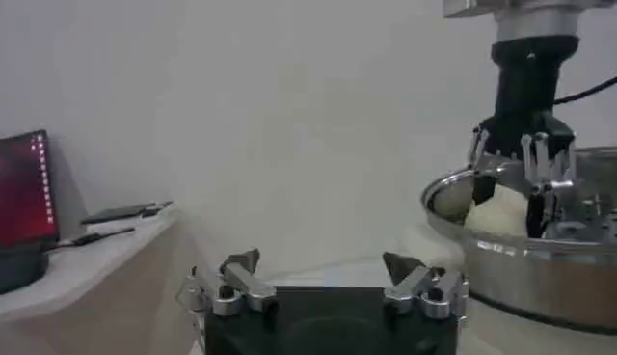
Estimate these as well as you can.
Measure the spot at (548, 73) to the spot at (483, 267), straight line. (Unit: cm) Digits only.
18.1

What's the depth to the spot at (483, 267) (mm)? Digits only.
281

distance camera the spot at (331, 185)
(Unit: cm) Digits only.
70.5

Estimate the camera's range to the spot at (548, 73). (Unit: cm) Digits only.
28.0

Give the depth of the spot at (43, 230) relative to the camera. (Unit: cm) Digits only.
69.2

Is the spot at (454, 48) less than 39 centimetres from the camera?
No.

